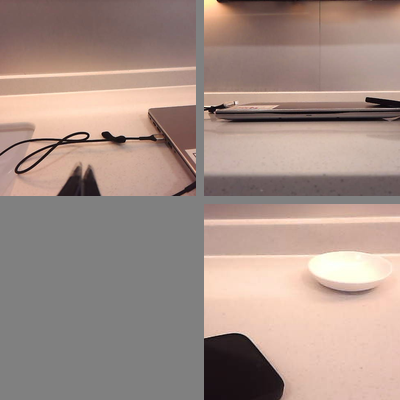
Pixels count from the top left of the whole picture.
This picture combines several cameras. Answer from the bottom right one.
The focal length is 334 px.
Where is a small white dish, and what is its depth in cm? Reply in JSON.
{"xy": [350, 270], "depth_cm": 43.9}
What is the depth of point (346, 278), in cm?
42.1
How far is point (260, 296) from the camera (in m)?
0.396
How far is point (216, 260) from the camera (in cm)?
50.2
